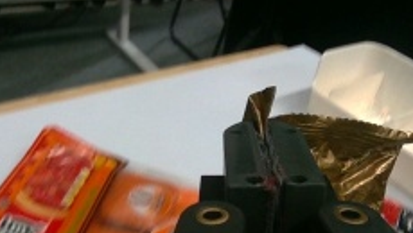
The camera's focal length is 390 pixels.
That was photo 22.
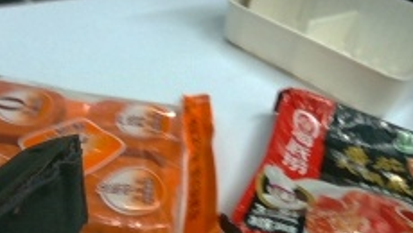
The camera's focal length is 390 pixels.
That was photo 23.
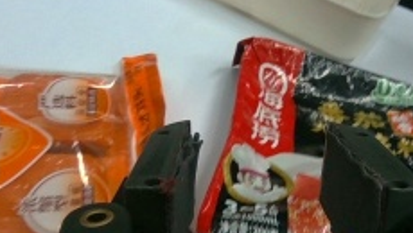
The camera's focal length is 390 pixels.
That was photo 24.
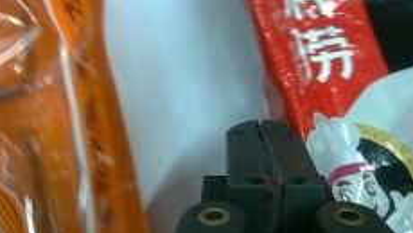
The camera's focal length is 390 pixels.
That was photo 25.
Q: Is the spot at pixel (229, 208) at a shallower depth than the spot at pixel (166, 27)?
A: yes
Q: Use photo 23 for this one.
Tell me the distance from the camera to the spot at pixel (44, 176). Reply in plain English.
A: Relative to the camera, the spot at pixel (44, 176) sits at a depth of 0.08 m.
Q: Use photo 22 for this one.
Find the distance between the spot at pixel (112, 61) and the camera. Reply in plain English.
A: The spot at pixel (112, 61) has a depth from the camera of 1.87 m.
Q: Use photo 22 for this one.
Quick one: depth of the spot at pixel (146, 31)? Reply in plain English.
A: Along the camera's viewing axis, the spot at pixel (146, 31) is 2.20 m out.
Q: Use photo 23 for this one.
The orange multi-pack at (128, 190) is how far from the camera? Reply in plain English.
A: The distance between the lens and the orange multi-pack at (128, 190) is 0.21 m.
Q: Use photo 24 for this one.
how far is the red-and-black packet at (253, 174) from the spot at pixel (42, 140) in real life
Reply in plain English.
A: In the real scene, the spot at pixel (42, 140) and the red-and-black packet at (253, 174) are separated by 0.11 m, point to point.
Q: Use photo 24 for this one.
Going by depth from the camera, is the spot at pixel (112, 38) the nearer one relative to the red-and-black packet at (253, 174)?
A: no
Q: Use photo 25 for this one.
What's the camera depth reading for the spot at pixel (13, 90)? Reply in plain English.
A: Looking through the camera, the spot at pixel (13, 90) is about 0.11 m away.
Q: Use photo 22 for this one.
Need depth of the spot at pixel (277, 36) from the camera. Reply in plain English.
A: The depth of the spot at pixel (277, 36) is 1.65 m.
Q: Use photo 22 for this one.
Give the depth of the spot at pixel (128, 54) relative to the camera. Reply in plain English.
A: From the lens, the spot at pixel (128, 54) is about 1.91 m away.
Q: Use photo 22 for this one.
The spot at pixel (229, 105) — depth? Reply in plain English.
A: The camera's distance to the spot at pixel (229, 105) comes out to 0.53 m.
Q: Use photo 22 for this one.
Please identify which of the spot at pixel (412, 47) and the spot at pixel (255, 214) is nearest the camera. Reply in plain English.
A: The nearer to the camera, of the spot at pixel (412, 47) and the spot at pixel (255, 214), is the spot at pixel (255, 214).
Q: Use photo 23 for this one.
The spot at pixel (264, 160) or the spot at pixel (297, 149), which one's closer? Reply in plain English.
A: Looking at the spot at pixel (297, 149) and the spot at pixel (264, 160), the camera sits closer to the spot at pixel (264, 160).
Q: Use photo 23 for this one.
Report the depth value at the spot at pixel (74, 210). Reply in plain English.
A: Measured from the camera, the spot at pixel (74, 210) is 0.09 m away.
